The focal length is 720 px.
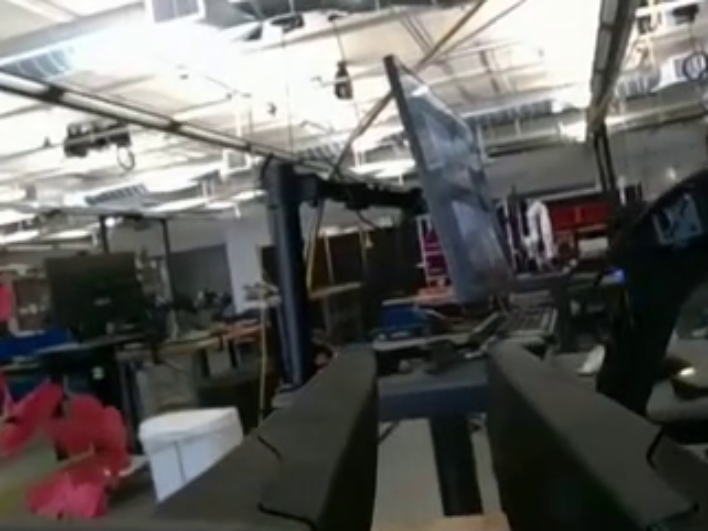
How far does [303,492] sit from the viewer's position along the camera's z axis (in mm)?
63

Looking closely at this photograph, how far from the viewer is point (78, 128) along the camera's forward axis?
5.23 m

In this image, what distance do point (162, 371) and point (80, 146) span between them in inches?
70.67

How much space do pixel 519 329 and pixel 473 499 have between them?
1.41 m

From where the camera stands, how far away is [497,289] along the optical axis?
4.312 ft

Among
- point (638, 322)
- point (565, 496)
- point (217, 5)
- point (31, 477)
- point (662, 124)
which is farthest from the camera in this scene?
point (662, 124)

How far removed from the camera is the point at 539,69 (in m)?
5.08

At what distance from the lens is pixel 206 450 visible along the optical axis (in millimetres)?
3264

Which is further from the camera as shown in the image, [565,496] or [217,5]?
[217,5]

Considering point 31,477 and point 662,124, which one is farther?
point 662,124

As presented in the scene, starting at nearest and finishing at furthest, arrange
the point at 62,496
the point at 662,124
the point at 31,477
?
the point at 62,496
the point at 31,477
the point at 662,124

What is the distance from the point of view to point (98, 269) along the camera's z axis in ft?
13.94

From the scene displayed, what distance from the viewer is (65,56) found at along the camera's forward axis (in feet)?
12.22

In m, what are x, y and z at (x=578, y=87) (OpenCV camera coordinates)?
(1.629, -1.292, 5.084)

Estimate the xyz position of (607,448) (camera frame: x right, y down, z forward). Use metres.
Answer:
(0.025, 0.018, 0.071)

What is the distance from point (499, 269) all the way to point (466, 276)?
246mm

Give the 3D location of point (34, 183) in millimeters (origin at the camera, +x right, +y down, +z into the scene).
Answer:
(-2371, -609, 5330)

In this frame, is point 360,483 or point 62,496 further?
point 62,496

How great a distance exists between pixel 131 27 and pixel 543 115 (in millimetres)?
2924

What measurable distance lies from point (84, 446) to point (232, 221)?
525.1 cm

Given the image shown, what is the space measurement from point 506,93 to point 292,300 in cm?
426.4

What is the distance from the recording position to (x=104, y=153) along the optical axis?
211.66 inches

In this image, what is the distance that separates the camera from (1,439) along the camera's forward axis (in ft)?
0.87
